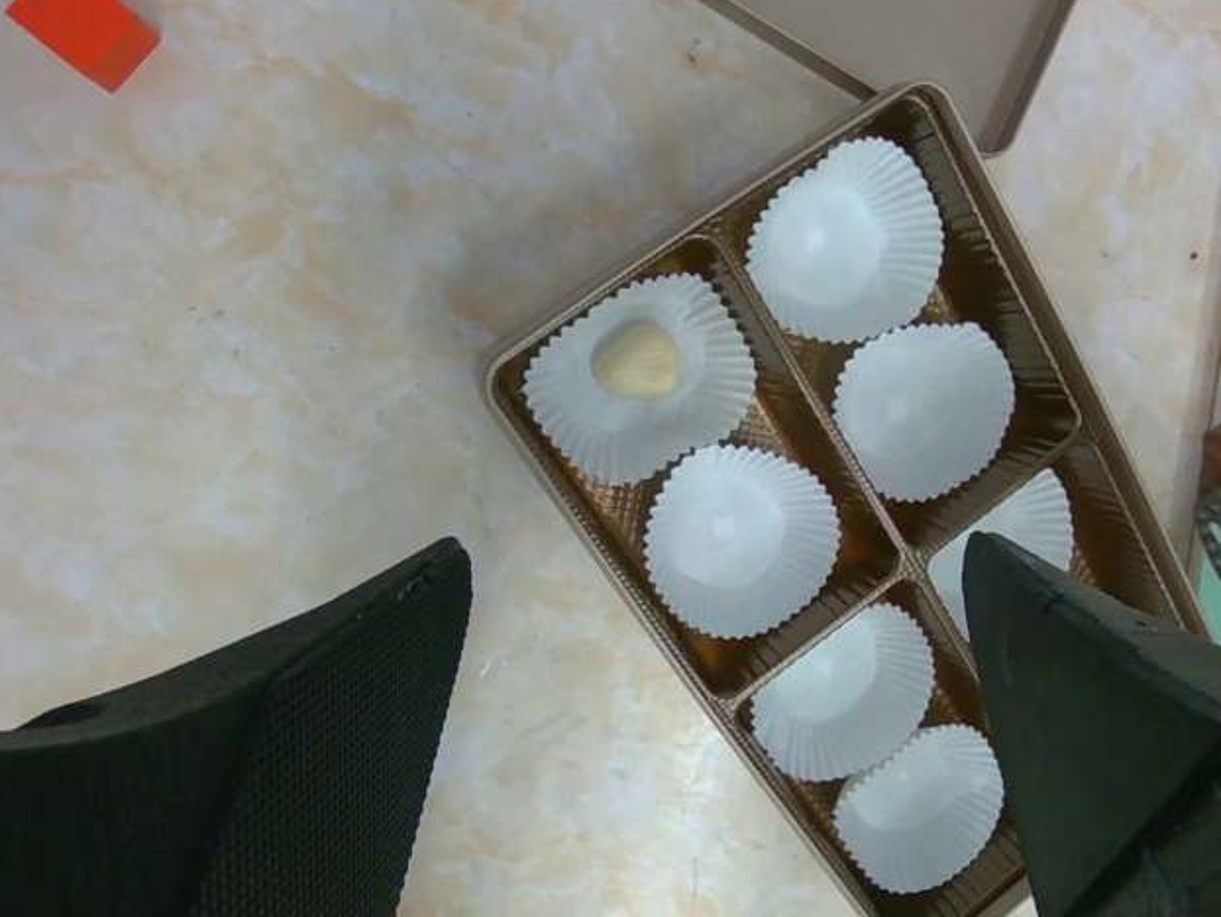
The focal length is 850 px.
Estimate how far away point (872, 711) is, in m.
0.371
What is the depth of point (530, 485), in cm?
34.1
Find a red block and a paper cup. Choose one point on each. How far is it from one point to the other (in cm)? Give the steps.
Red block: at (110, 38), depth ≈ 26.1 cm
Paper cup: at (746, 525), depth ≈ 34.3 cm
Gap in the image plane ≈ 25.6 cm
Depth gap = 34.3 - 26.1 = 8.2 cm
Straight-line distance = √(gap in the image plane² + depth gap²) = √(25.6² + 8.2²) = 26.9 cm
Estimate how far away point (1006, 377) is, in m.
0.367
